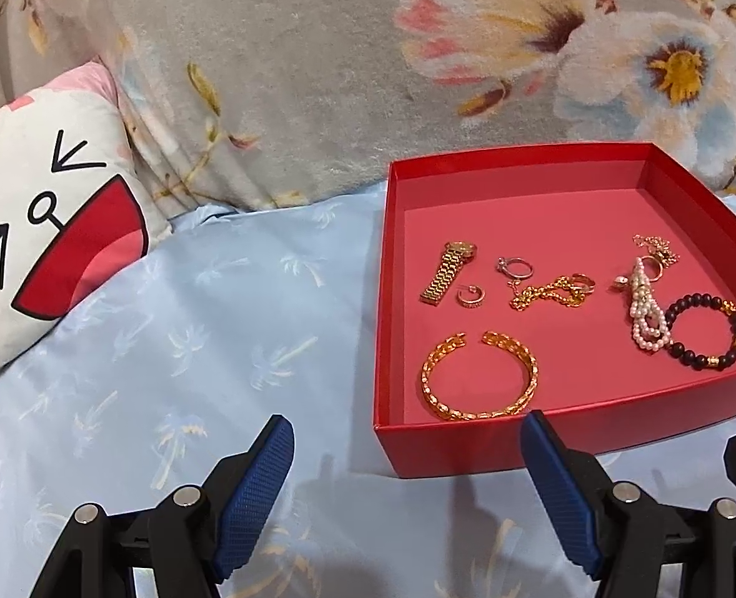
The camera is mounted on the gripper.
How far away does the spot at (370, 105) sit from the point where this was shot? ~34.3 cm
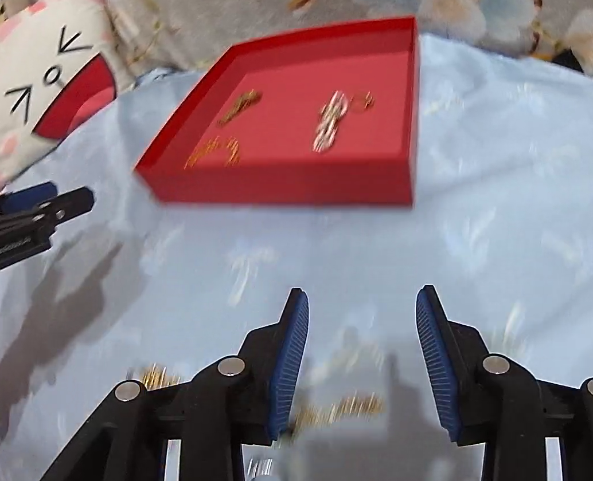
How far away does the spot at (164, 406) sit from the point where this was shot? ~7.7 cm
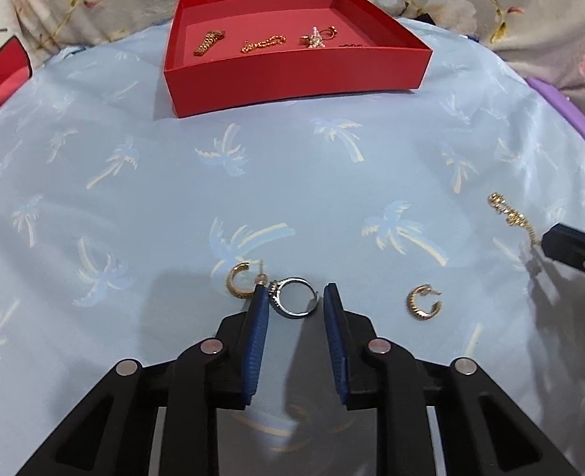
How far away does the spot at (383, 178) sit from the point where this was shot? ~18.4 cm
